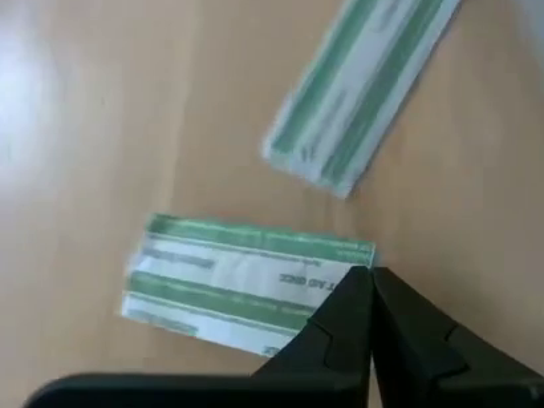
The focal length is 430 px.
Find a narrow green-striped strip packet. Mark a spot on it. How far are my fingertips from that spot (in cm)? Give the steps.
Where the fingertips would meet: at (377, 293), depth ~ 11.0 cm
Narrow green-striped strip packet: at (230, 286), depth ~ 13.5 cm
Ahead = object depth - fingertip depth = 13.5 - 11.0 = 2.5 cm
Right of the fingertips ~ -4.4 cm
Down from the fingertips ~ 0.2 cm
Straight-line distance = sqrt(ahead**2 + right**2 + down**2) = sqrt(2.5**2 + (-4.4)**2 + 0.2**2) = 5.1 cm
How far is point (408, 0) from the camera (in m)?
0.136
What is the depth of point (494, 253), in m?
0.122
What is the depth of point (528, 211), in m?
0.122
